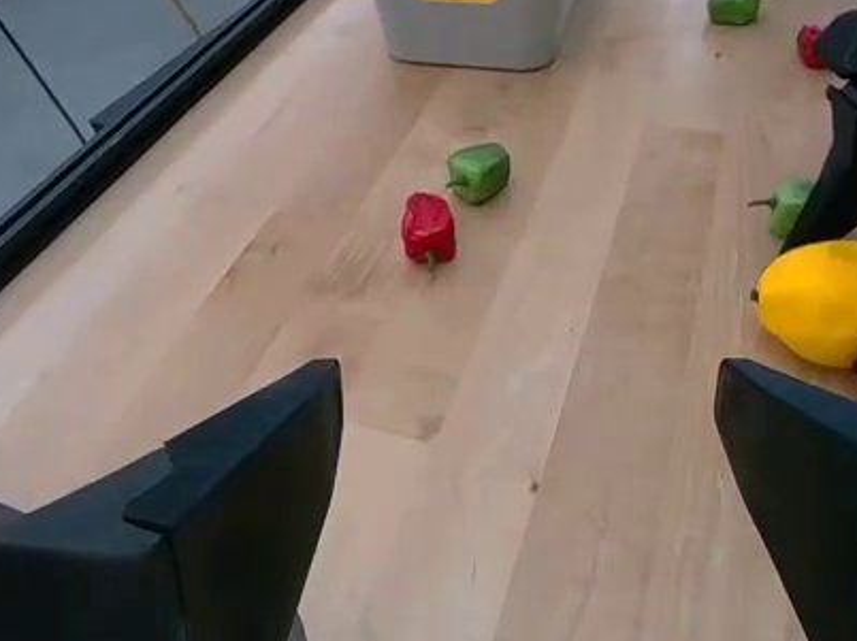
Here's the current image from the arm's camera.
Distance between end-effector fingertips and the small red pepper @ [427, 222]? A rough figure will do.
25 centimeters.
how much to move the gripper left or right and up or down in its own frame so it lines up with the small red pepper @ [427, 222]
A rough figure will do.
Left: 3 centimeters; down: 4 centimeters.
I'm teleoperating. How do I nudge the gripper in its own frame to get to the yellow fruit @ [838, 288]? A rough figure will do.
Right: 14 centimeters; down: 4 centimeters; forward: 17 centimeters.
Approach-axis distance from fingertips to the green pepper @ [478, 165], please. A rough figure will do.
28 centimeters.
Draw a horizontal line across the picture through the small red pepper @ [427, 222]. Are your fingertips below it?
Yes.
